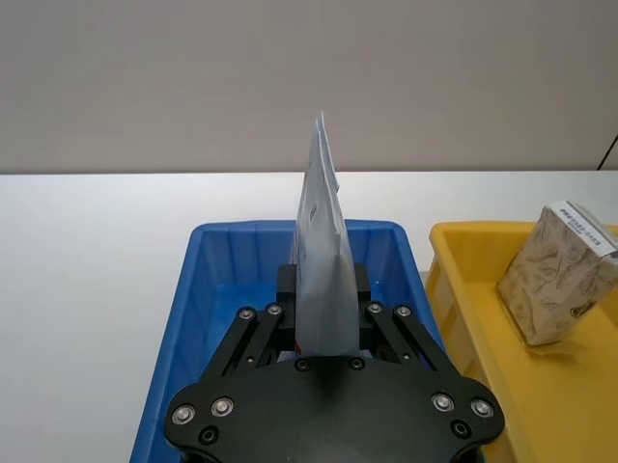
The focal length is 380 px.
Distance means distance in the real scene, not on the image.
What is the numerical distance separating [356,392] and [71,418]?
0.28m

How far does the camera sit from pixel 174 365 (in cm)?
25.5

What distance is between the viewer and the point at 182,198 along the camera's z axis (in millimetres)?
486

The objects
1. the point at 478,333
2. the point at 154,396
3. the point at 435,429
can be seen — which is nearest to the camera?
the point at 435,429

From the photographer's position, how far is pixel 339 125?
476 millimetres

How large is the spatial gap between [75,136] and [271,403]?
1.517 feet

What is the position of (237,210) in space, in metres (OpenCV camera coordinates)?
(-0.088, -0.028, 0.472)

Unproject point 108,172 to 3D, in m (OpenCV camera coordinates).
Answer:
(-0.264, -0.081, 0.500)

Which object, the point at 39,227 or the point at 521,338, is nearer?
the point at 521,338

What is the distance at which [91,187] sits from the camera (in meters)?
0.49

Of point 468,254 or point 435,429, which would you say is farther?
point 468,254

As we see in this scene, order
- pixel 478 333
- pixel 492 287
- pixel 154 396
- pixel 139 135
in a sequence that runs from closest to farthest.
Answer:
1. pixel 154 396
2. pixel 478 333
3. pixel 492 287
4. pixel 139 135

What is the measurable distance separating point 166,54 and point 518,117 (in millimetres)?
438

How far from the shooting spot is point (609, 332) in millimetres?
352

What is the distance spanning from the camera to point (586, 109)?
49.9cm

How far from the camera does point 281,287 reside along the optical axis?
16.4cm

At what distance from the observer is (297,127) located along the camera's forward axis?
47.0cm

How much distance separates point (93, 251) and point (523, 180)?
57.3cm

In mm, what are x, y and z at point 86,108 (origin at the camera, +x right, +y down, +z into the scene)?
(-249, -140, 424)

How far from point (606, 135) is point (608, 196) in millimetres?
86

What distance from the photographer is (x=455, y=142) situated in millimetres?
513

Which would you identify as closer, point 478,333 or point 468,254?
point 478,333

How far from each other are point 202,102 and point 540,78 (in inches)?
16.10
